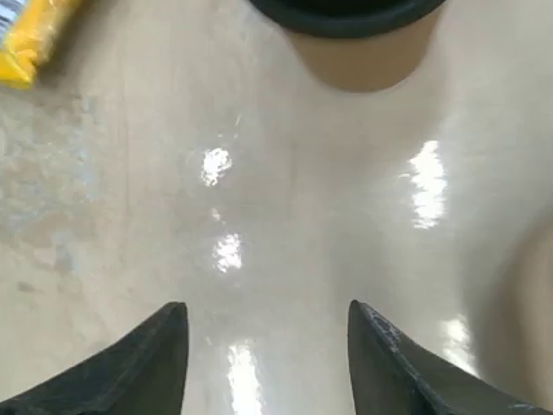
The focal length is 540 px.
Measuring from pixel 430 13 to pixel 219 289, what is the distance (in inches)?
6.14

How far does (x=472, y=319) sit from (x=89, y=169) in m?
0.212

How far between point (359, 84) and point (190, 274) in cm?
12.5

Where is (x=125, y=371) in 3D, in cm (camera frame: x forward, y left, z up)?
(9.2, 2.7, -2.9)

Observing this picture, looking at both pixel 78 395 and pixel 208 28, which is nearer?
pixel 78 395

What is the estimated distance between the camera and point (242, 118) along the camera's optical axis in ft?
0.932

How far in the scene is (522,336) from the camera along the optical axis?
174 mm

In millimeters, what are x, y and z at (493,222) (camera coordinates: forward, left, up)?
(249, -100, -7)

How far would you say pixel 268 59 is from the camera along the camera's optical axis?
288 mm

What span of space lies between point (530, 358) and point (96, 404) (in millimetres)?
141

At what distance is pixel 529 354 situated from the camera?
167 millimetres

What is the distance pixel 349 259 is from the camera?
0.258m

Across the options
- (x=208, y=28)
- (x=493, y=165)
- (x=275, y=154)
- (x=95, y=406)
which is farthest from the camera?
(x=208, y=28)

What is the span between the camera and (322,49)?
0.683ft

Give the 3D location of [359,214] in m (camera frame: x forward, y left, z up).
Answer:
(0.262, -0.040, -0.004)

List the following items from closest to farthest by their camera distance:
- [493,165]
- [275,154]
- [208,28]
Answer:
[493,165]
[275,154]
[208,28]

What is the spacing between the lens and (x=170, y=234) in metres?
0.280

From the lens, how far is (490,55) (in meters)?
0.265

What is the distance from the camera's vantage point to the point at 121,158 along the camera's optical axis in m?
0.294

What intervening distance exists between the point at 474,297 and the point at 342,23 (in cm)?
13.7

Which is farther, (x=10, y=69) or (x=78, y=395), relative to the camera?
(x=10, y=69)

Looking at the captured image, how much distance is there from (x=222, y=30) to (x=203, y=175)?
0.263ft
